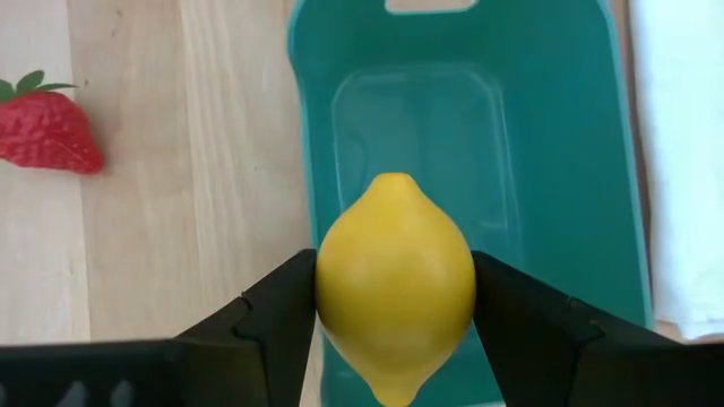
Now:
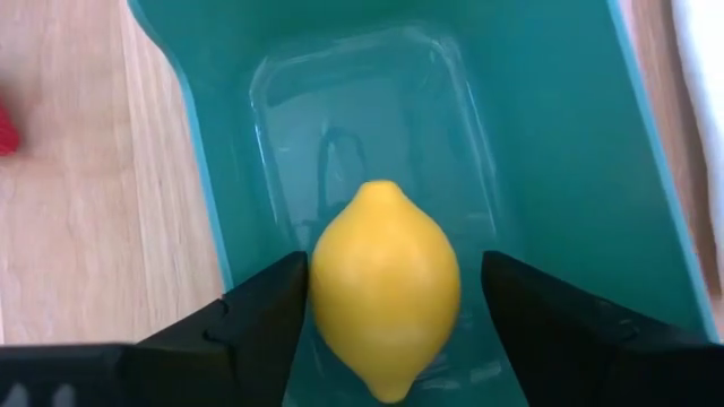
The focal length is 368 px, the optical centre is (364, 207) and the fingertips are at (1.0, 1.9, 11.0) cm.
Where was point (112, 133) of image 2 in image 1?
[176, 157]
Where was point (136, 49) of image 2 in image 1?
[196, 83]
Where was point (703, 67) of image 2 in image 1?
[656, 126]
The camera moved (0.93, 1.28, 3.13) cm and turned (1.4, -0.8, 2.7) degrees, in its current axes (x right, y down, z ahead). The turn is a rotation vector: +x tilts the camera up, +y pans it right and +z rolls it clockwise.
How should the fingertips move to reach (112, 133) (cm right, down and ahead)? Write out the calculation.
Same point in image 1: (176, 157)
Lens distortion: small
With the camera's turn undone = (176, 157) rotated by (-1.4, 0.8, -2.7) degrees = (181, 175)
Shift in x = 181 − 112 = 69 px
Pixels from centre = 181 − 364 = -183 px
Depth = (focal length × move right − pixels from centre × move ahead) / shift = (368 × 0.93 − (-183) × 3.13) / 69 = (342.24 − (-572.79)) / 69 = 915.03 / 69 = 13.3 cm
Right of the camera ≈ -9.3 cm
Down from the camera ≈ -2.7 cm
Offset = (right, down, depth) − fingertips = (-9.3, -2.7, 13.3) − (1.0, 1.9, 11.0) = (-10.3, -4.6, 2.3) cm
Would closing now pinch that exact spot? no
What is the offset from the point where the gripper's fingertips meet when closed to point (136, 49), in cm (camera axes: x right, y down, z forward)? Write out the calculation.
Same point in image 1: (196, 83)
Lens distortion: small
With the camera's turn undone = (196, 83) rotated by (-1.4, 0.8, -2.7) degrees = (198, 101)
Shift in x = 198 − 136 = 62 px
Pixels from centre = 198 − 364 = -166 px
Depth = (focal length × move right − pixels from centre × move ahead) / shift = (368 × 0.93 − (-166) × 3.13) / 62 = (342.24 − (-519.58)) / 62 = 861.82 / 62 = 13.9 cm
Right of the camera ≈ -8.8 cm
Down from the camera ≈ -6.1 cm
Offset = (right, down, depth) − fingertips = (-8.8, -6.1, 13.9) − (1.0, 1.9, 11.0) = (-9.8, -8.0, 2.9) cm
Would closing now pinch that exact spot? no
